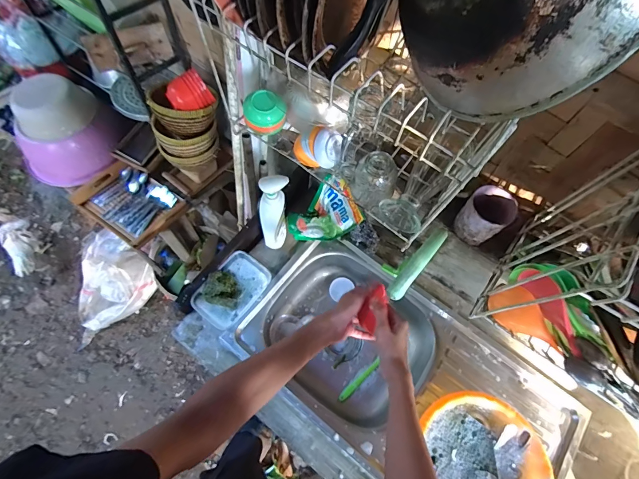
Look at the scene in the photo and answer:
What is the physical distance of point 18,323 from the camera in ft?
5.287

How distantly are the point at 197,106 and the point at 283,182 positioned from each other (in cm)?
44.5

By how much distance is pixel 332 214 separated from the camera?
848mm

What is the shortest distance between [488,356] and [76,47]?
5.354 ft

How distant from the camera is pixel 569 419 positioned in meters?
0.738

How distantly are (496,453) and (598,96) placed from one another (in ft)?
2.123

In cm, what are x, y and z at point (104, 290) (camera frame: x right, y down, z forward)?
(-97.3, 22.9, 150.6)

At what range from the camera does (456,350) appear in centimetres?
78.5

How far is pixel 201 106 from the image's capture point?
0.934 m

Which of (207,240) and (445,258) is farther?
(207,240)

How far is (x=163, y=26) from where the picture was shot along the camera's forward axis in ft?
3.120

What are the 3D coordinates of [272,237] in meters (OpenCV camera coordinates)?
(-0.112, -0.004, 0.800)

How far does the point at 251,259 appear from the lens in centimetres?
83.1

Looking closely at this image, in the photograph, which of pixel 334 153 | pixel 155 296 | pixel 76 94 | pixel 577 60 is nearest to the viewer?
pixel 577 60

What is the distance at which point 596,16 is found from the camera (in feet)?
0.778

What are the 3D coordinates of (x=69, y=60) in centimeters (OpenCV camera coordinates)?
(-90.1, -64.4, 119.9)

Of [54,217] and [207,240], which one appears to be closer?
[207,240]

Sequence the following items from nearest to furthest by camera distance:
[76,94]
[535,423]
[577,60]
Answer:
1. [577,60]
2. [535,423]
3. [76,94]

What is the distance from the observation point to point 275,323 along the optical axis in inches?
34.15

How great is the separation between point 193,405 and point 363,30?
0.474 metres

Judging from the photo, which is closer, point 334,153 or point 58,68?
point 334,153

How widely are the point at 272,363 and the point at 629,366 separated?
51.3 cm

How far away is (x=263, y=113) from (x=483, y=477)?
2.636ft
